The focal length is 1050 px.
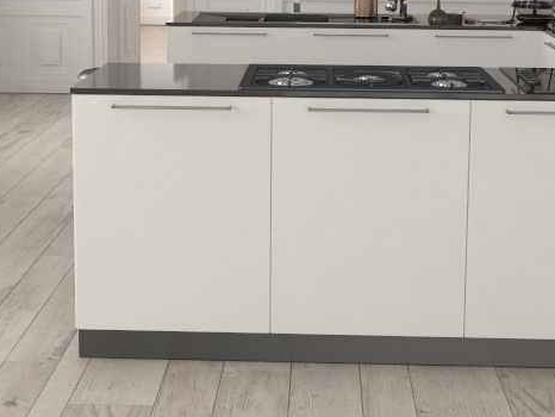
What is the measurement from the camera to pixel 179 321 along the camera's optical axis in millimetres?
3480

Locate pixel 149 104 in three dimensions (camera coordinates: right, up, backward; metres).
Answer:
(-0.40, 0.32, -3.29)

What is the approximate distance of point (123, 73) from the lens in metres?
3.60

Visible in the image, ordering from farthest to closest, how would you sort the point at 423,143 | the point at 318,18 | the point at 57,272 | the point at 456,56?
the point at 318,18, the point at 456,56, the point at 57,272, the point at 423,143

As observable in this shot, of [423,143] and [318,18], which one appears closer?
[423,143]

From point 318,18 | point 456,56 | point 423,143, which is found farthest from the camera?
point 318,18

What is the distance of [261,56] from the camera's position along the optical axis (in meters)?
5.27

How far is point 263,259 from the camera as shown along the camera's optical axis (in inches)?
134

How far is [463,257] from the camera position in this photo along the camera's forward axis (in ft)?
11.1

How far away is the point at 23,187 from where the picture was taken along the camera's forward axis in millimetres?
5580

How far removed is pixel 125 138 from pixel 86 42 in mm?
5085

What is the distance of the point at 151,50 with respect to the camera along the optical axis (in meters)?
10.9

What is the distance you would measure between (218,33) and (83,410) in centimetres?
250

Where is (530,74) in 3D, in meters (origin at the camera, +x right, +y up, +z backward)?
(0.86, 0.45, -3.53)

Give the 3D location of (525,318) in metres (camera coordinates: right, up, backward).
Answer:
(0.79, -0.34, -3.43)

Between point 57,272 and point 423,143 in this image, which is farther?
point 57,272

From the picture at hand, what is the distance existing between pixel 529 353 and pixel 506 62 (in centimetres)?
214

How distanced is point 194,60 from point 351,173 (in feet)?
7.12

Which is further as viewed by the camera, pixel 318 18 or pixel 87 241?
pixel 318 18

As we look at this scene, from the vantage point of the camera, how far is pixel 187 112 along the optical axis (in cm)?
329

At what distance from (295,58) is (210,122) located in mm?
2050

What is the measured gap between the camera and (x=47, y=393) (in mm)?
3292

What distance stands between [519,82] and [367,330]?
94 centimetres
